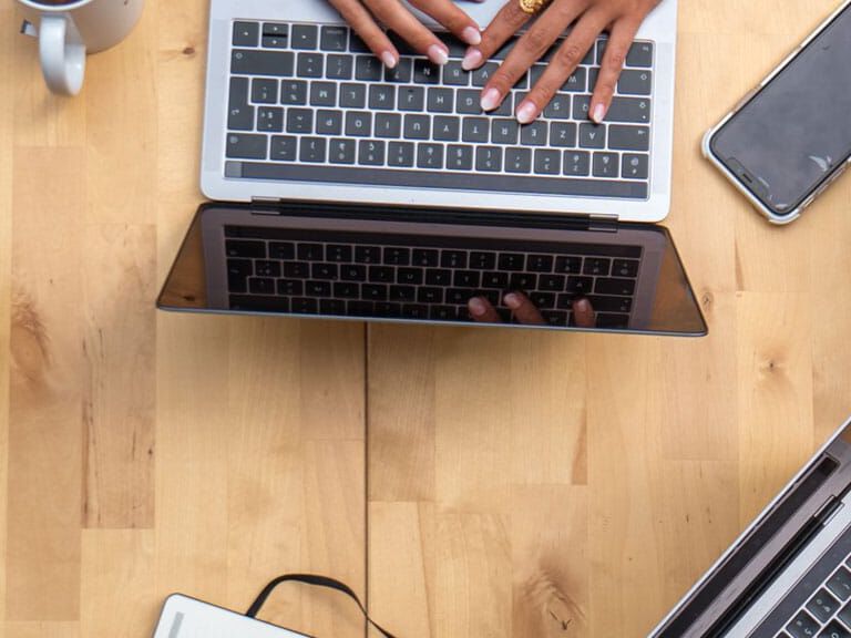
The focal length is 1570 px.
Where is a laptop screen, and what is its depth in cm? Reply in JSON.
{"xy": [432, 270], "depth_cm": 95.8}
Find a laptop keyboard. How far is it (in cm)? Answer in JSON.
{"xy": [427, 117], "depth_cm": 98.9}
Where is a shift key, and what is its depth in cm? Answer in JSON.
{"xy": [262, 62], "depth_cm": 98.9}
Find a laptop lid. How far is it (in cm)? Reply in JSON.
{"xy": [543, 234], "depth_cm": 98.4}
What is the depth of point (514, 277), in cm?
95.5
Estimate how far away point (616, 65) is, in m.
0.991
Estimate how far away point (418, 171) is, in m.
0.989
